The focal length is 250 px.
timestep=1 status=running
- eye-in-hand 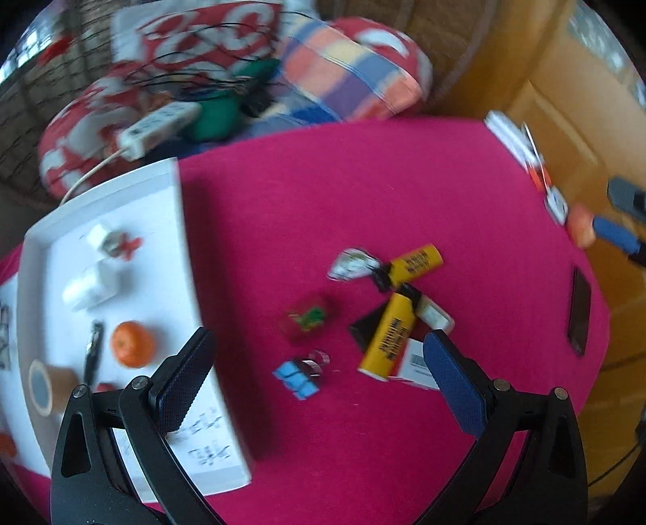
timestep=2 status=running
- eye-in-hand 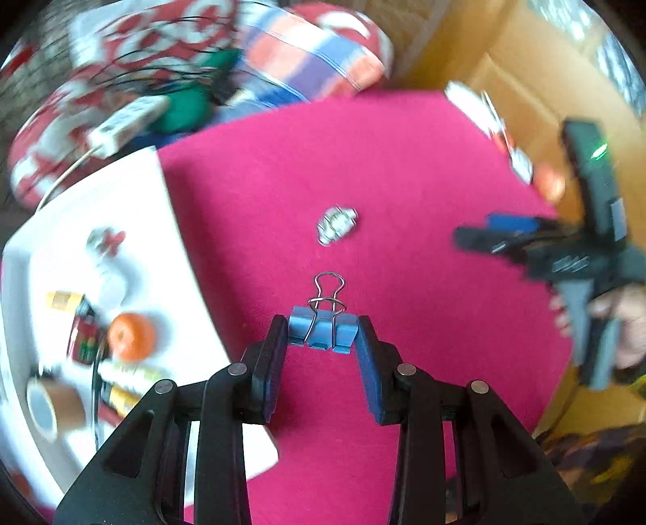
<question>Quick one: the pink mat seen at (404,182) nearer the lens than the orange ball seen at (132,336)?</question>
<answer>No</answer>
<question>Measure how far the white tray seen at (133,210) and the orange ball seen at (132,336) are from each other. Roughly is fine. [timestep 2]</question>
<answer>Roughly 5 in.</answer>
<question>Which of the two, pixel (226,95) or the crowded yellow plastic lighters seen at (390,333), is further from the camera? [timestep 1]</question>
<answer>Looks like pixel (226,95).</answer>
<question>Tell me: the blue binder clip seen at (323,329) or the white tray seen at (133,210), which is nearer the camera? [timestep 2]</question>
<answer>The blue binder clip, I think.</answer>
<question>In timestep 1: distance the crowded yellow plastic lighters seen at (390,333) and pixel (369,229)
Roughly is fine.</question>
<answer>Roughly 4 in in a straight line.</answer>
